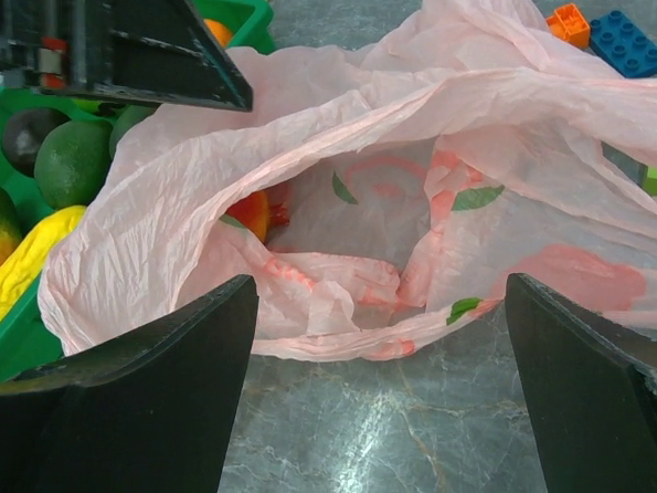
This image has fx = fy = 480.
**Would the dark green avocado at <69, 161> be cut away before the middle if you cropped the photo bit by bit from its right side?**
No.

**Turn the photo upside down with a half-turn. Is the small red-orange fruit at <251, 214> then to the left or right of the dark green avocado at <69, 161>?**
Left.

